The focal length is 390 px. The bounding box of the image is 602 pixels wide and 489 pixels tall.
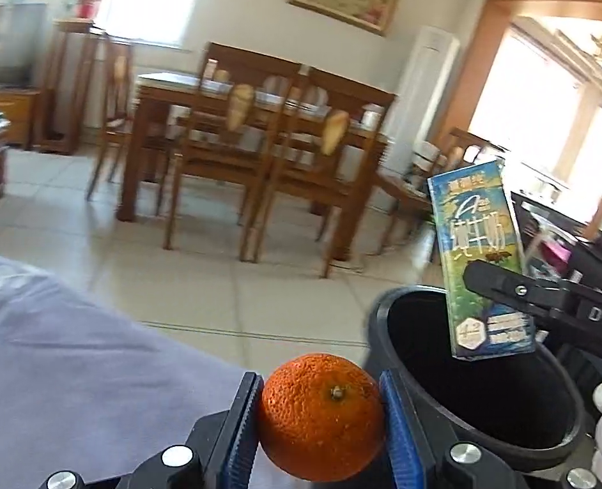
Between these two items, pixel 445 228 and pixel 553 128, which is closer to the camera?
pixel 445 228

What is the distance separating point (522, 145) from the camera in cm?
390.4

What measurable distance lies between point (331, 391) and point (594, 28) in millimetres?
4033

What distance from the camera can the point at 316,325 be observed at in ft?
5.298

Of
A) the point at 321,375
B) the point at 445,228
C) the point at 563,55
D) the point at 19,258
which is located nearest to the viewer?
the point at 321,375

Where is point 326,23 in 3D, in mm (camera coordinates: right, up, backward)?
(205, 2023, -3188)

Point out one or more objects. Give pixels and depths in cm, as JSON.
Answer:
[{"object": "lilac cloth", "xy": [31, 389], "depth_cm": 18.5}, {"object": "black round bin", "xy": [484, 407], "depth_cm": 46.6}]

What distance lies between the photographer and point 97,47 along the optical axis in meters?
2.627

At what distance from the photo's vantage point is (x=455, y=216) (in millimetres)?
214

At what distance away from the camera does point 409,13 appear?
3.248 m

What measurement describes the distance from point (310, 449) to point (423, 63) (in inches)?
143.88

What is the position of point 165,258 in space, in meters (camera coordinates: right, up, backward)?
(-0.628, -0.054, -1.756)

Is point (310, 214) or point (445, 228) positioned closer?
point (445, 228)

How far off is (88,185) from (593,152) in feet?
17.049

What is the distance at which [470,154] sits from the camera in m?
2.601

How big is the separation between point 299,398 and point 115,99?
7.627 ft

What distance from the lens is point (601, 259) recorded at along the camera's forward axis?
4.404ft

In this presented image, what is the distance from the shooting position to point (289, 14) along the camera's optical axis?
3.091 meters
